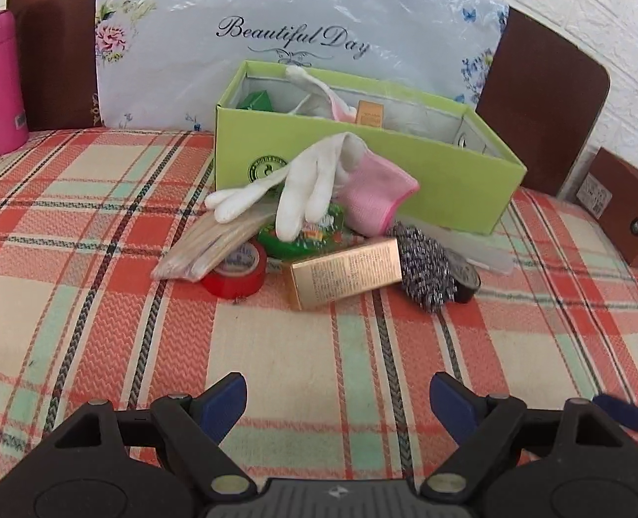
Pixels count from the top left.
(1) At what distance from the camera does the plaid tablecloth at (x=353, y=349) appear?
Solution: approx. 22.9 centimetres
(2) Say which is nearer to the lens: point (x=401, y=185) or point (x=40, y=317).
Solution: point (x=40, y=317)
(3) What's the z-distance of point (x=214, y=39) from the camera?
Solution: approx. 35.3 centimetres
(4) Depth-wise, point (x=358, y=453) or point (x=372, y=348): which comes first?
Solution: point (x=358, y=453)
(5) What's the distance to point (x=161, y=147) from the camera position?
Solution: approx. 37.0 centimetres
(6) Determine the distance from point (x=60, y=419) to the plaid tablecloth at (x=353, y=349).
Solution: approx. 18.7 centimetres
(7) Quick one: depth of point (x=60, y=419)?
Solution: approx. 15.4 centimetres
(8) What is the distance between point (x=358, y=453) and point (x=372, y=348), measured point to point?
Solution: approx. 7.3 centimetres
